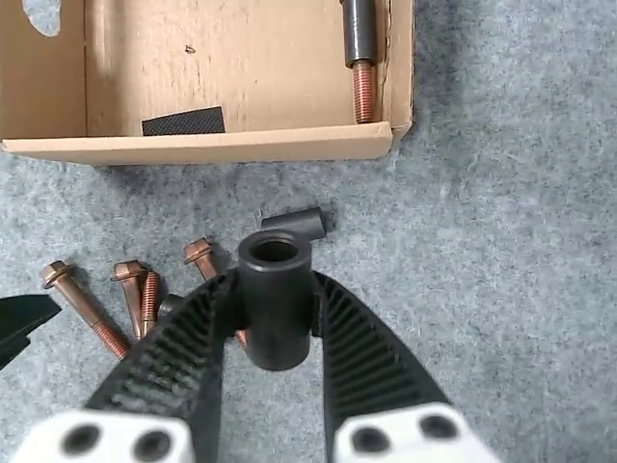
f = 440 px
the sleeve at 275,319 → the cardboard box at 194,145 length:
0.104 m.
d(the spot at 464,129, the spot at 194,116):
0.154 m.
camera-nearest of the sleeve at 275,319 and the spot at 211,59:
The sleeve at 275,319.
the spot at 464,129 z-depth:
0.236 m.
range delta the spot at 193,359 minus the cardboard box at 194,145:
-0.099 m.
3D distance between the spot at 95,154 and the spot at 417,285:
0.182 m.
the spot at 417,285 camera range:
0.242 m.
